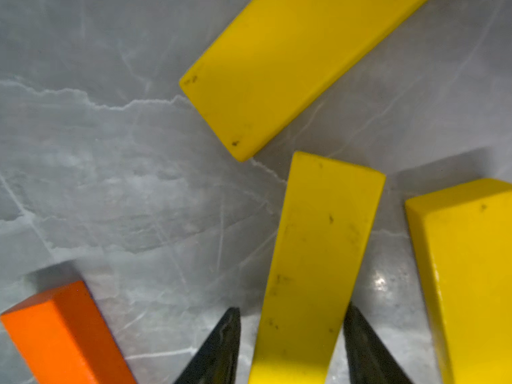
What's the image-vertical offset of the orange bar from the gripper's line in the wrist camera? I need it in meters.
down by 0.002
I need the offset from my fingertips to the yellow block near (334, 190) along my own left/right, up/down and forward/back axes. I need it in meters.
right by 0.016, up by 0.056, forward by 0.003
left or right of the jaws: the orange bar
left
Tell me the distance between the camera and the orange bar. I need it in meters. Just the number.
0.094
